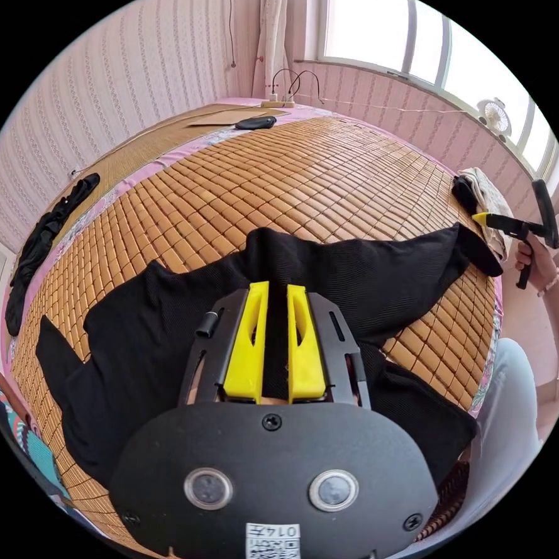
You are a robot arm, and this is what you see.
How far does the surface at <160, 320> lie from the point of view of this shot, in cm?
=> 17.8 centimeters
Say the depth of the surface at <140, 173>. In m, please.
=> 0.380 meters
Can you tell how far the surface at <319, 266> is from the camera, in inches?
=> 7.8 inches
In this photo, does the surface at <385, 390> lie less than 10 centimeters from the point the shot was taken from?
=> Nope
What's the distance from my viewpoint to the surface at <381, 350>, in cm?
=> 16.8 centimeters
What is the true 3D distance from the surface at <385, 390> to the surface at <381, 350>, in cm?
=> 4.5 centimeters
